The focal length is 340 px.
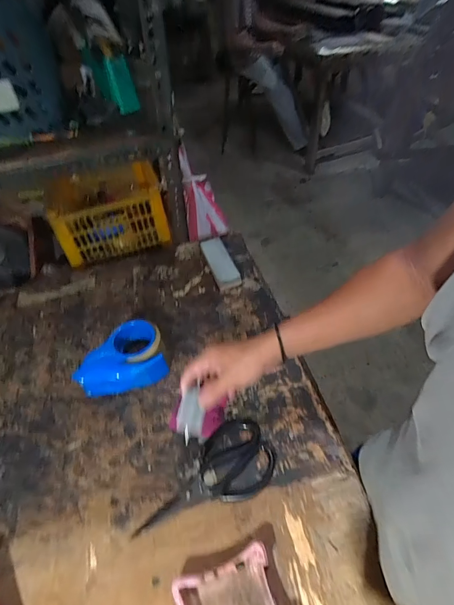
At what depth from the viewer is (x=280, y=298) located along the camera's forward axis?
1.84m

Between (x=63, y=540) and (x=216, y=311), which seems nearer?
(x=63, y=540)

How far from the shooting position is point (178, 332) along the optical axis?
2.226 feet

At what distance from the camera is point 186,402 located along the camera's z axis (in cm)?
46.7

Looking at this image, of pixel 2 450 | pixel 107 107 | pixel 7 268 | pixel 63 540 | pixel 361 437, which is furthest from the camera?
pixel 361 437

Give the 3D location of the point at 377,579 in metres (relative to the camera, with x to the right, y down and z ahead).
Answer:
(0.183, 0.337, 0.409)

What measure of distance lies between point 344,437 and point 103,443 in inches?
41.52

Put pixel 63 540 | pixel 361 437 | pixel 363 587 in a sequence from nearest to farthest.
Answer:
1. pixel 363 587
2. pixel 63 540
3. pixel 361 437

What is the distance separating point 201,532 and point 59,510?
0.694 feet

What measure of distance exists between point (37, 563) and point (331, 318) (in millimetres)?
510

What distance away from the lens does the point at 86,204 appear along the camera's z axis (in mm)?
1165

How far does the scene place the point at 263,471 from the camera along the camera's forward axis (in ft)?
1.64

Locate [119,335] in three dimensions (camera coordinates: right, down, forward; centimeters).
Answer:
(-20.3, 6.3, 63.7)

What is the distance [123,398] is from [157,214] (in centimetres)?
54.1

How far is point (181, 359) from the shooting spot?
641 mm

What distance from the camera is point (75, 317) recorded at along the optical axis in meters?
0.73

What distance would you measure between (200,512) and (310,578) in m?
0.16

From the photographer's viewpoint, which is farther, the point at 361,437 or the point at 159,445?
the point at 361,437

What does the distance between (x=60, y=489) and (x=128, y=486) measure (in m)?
0.11

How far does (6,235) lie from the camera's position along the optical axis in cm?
98.5

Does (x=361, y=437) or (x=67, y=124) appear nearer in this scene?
(x=67, y=124)

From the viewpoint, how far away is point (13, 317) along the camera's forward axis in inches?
29.70

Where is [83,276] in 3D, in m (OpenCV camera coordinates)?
(-0.345, -0.062, 0.806)
